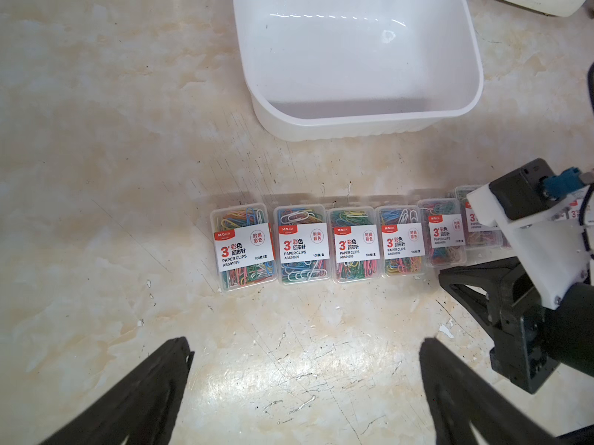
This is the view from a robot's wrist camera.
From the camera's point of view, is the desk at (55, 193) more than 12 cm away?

yes

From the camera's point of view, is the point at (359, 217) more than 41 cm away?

no

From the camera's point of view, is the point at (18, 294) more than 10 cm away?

yes

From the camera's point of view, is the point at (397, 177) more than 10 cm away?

yes

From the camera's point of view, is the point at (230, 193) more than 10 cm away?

yes

